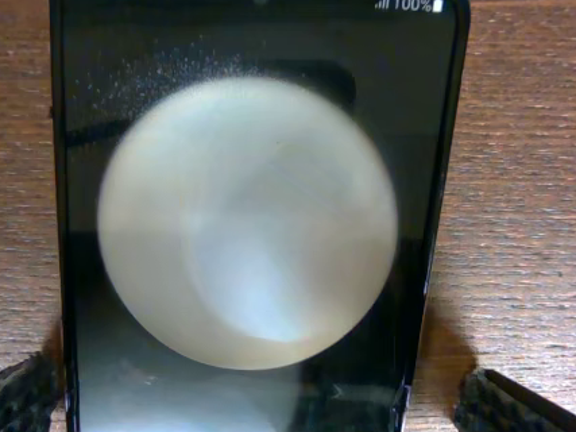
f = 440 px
Question: Camera distance of the phone at pixel 177,413 (cm)? Roughly is fine. Return JSON.
Answer: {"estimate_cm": 10}

Question: Determine the left-right offset of the phone at pixel 177,413 from the fingertips. (in cm) Roughly is fine. Return JSON. Count right as positive.
Answer: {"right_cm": -2}

